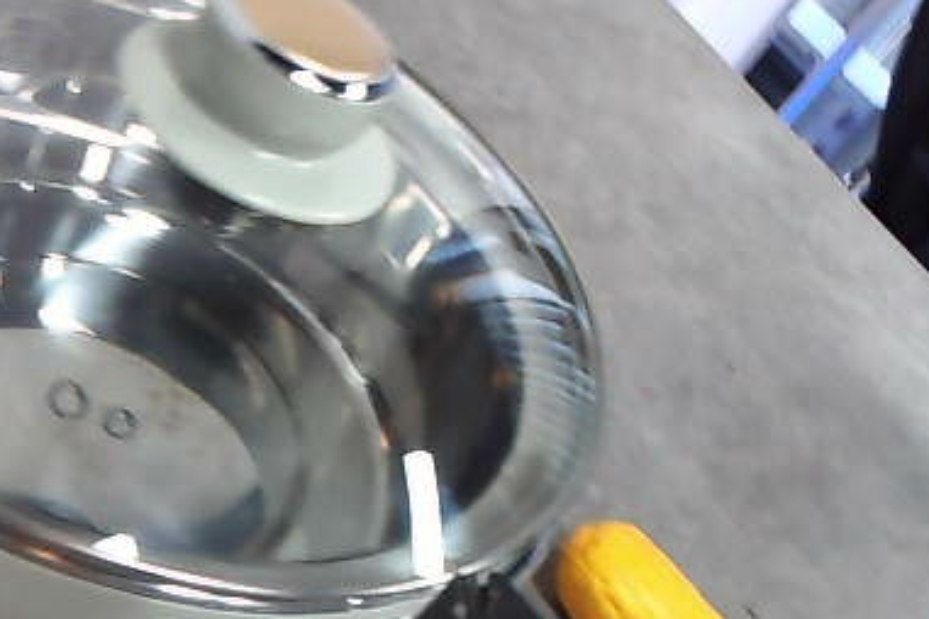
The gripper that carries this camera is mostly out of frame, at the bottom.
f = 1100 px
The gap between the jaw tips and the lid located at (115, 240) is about 0.281 metres.
